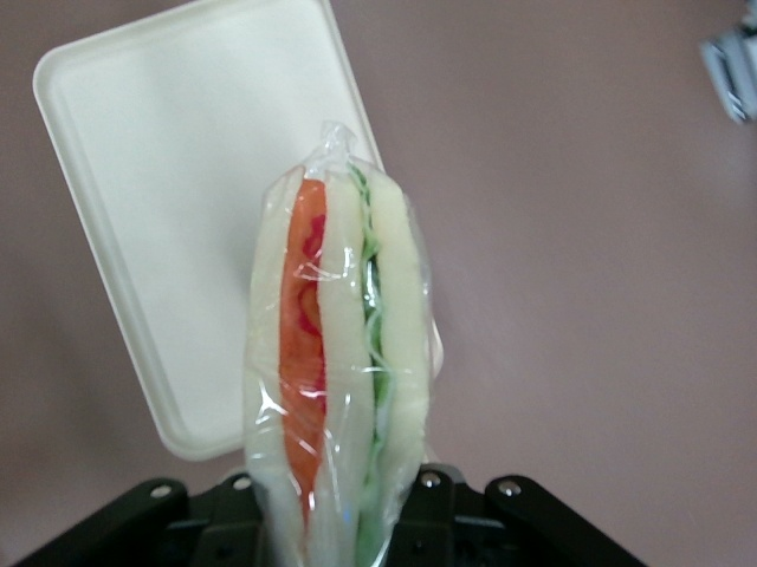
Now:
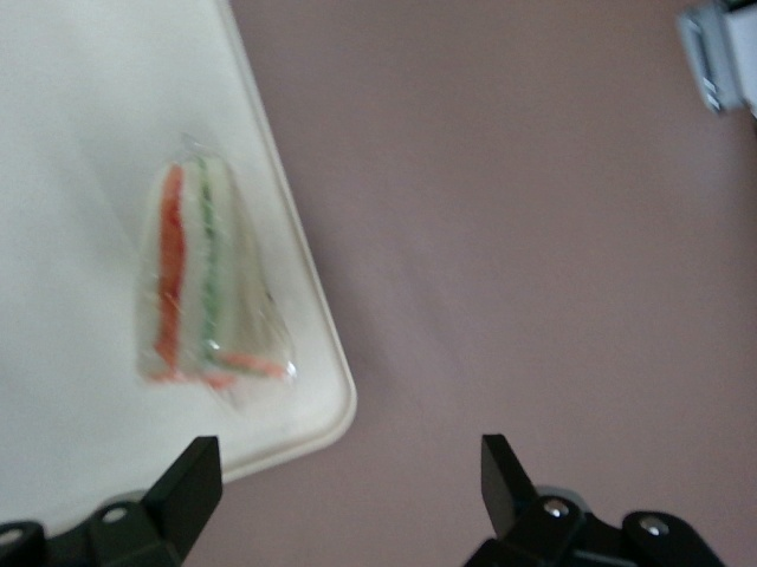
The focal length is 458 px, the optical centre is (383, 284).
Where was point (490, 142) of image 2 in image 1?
[544, 155]
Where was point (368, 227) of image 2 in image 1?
[450, 222]
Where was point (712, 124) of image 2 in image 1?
[738, 131]
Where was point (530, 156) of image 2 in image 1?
[577, 164]
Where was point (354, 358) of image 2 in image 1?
[440, 321]
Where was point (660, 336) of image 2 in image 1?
[696, 309]
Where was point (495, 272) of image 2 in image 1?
[550, 255]
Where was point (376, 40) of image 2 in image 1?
[455, 85]
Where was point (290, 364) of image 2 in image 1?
hidden
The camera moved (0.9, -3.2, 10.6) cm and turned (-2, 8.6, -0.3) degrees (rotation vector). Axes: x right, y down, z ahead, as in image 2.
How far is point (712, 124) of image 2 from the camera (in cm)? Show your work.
In image 1: (738, 131)
Lens distortion: small
Without the rotation = (738, 131) rotated by (2, -8.6, 0.3) degrees = (643, 130)
Parallax in x = 643 - 712 = -69 px
Pixels from centre = 643 - 383 = 260 px
Depth = (focal length × move right - pixels from centre × move ahead) / parallax = (458 × 0.9 - 260 × 10.6) / (-69) = (412.2 - 2756) / (-69) = -2343.8 / (-69) = 34.0 cm
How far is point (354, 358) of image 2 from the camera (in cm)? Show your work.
In image 1: (440, 321)
Lens distortion: small
Without the rotation = (440, 321) rotated by (2, -8.6, 0.3) degrees = (371, 305)
Parallax in y = 305 - 358 = -53 px
Pixels from centre = 305 - 284 = 21 px
Depth = (focal length × move down - pixels from centre × move ahead) / parallax = (458 × (-3.2) - 21 × 10.6) / (-53) = (-1465.6 - 222.6) / (-53) = -1688.2 / (-53) = 31.9 cm
